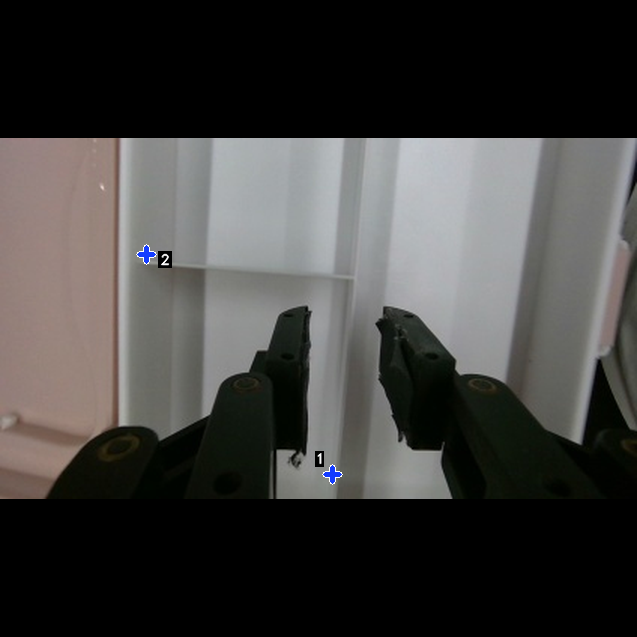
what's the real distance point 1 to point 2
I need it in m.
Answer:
0.128 m.
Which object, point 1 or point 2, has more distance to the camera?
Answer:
Point 1.
